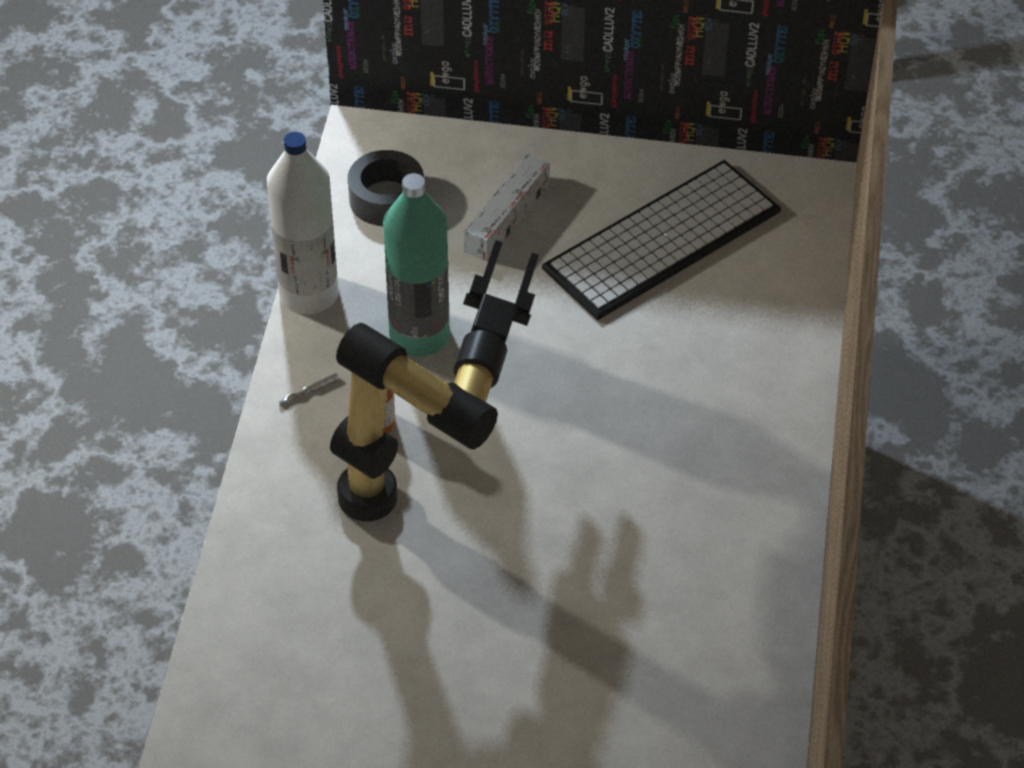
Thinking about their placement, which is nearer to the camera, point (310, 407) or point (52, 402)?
point (310, 407)

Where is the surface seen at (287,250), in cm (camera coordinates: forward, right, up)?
(333.2, -31.8, 18.9)

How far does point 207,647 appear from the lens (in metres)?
3.060

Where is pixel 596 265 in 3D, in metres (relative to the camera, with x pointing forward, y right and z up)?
(3.471, 0.125, 0.175)

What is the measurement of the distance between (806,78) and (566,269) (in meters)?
0.480

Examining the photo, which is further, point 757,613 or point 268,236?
point 268,236

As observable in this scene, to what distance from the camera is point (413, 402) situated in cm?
299.9

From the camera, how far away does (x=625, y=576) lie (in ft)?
10.285

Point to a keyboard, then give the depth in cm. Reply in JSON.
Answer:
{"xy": [660, 239], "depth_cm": 350.5}

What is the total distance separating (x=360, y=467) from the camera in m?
3.101

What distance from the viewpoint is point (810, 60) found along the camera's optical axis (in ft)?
11.610

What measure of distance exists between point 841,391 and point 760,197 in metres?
0.452

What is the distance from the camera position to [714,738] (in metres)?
2.976

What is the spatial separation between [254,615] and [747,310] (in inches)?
34.18

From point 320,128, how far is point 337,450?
170.1cm

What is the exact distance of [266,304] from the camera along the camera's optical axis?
4.399 meters

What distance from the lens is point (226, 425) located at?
13.822 feet

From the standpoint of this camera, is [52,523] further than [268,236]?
No
